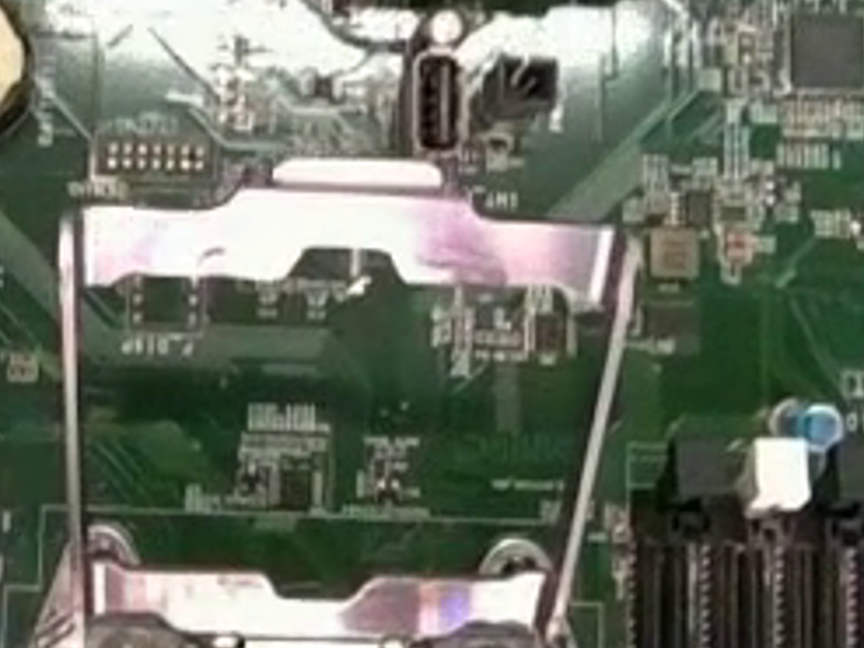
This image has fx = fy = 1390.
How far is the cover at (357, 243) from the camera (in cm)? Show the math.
True size ≈ 5.6 cm
Edge pixels: (81, 231), (609, 254)
Size in the image = √((609 − 81)² + (254 − 231)²) = 529 px
Distance = focal length × true size ÷ size in the image = 1390 × 5.6 ÷ 529 = 14.7 cm
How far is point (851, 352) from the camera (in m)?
0.19
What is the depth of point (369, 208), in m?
0.14
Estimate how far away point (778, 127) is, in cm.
19.5
